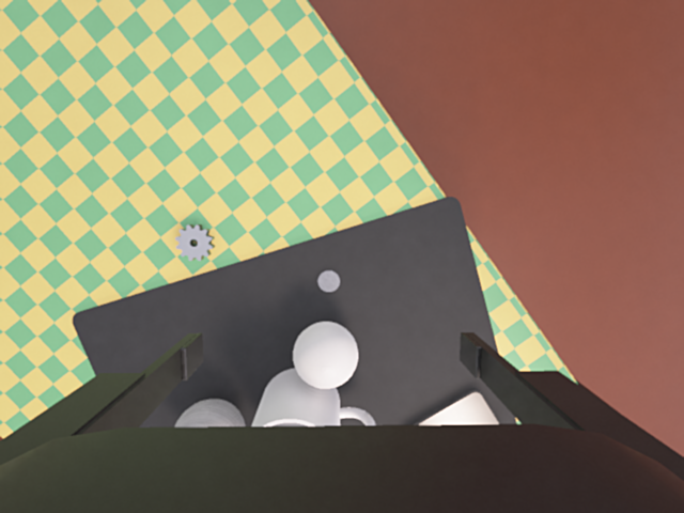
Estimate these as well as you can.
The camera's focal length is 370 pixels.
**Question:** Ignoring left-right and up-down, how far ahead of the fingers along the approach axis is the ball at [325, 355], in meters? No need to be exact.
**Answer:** 0.19 meters.

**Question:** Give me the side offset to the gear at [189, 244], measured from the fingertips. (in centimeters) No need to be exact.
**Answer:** 15 centimeters to the left.

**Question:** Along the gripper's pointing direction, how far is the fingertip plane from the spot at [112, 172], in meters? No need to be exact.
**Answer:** 0.25 meters.

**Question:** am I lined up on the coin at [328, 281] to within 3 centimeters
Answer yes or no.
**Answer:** Yes.

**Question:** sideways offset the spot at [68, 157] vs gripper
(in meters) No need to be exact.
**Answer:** 0.27 meters to the left.

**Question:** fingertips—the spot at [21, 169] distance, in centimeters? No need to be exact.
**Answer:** 42 centimeters.

